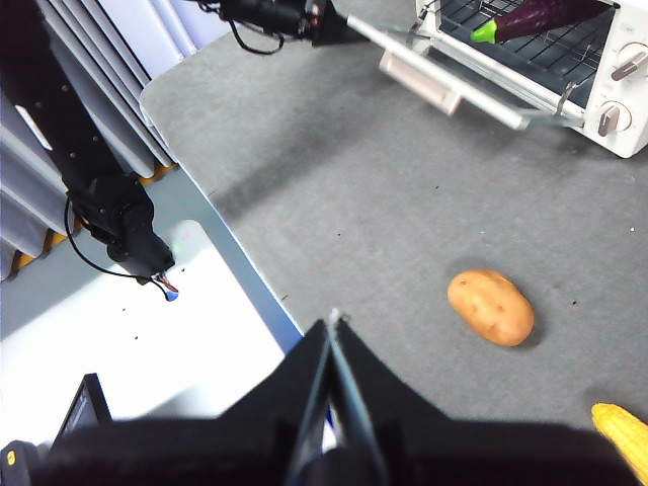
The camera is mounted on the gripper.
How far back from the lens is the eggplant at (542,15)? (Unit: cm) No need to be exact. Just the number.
53
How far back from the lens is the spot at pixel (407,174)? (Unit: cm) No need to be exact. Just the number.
62
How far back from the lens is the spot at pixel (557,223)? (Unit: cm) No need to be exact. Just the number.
54
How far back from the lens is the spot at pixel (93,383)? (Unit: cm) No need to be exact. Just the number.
44
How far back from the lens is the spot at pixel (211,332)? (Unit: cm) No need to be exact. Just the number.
57
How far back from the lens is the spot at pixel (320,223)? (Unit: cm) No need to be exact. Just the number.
62
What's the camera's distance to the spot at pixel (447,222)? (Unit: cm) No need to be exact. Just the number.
57
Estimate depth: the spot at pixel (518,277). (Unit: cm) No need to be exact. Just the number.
52
